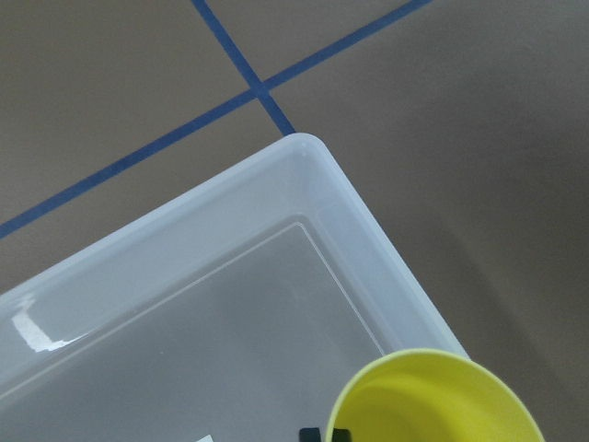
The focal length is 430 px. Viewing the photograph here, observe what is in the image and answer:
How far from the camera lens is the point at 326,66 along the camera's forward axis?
0.343m

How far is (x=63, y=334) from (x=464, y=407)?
238 millimetres

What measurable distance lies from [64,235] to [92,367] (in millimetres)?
95

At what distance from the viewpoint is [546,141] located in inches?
12.71

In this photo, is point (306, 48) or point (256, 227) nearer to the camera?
point (256, 227)

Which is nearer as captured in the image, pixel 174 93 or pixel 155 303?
pixel 155 303

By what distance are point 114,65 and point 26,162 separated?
0.102 m

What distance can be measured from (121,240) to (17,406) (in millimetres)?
161

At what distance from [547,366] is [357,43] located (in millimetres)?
275

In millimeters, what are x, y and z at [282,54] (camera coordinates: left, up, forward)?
(10, 137, 347)

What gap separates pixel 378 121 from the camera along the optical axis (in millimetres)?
329

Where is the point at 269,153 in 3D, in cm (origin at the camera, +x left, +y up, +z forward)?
(1.3, 3.5, 21.3)

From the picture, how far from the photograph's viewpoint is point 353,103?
33.4 centimetres

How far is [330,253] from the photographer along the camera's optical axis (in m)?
0.297

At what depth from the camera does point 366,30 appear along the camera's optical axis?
352 millimetres

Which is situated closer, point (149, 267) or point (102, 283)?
point (102, 283)

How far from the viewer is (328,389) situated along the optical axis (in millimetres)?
274

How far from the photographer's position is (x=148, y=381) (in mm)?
277

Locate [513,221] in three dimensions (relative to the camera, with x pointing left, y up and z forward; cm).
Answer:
(-15.6, 0.2, 30.5)

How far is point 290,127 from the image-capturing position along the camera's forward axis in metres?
0.328

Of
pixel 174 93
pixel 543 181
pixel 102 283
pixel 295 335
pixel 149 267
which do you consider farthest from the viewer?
pixel 174 93

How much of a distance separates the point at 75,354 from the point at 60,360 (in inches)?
0.39

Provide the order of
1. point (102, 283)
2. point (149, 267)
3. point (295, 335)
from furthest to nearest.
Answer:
point (295, 335) → point (149, 267) → point (102, 283)
